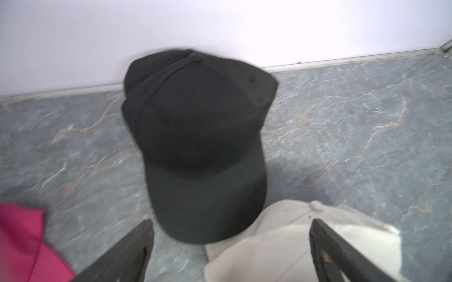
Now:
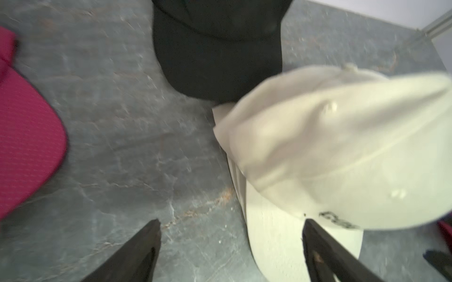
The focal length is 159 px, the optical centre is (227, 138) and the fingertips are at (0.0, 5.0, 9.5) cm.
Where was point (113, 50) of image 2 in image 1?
[115, 196]
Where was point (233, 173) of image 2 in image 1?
out of view
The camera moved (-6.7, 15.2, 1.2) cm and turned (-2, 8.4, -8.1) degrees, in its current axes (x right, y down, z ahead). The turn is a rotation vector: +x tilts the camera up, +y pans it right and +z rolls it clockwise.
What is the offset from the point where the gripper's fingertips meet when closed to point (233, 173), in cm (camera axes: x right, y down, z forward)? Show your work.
Match in image 1: out of view, so can't triangulate
Depth ≈ 20.0 cm
Right of the camera ≈ 0.8 cm
Down from the camera ≈ 4.1 cm
Offset = (right, down, depth) − fingertips = (0.8, 4.1, 20.0) − (0.0, 5.0, 9.5) = (0.8, -0.9, 10.5) cm
Is that point where the fingertips would close? no
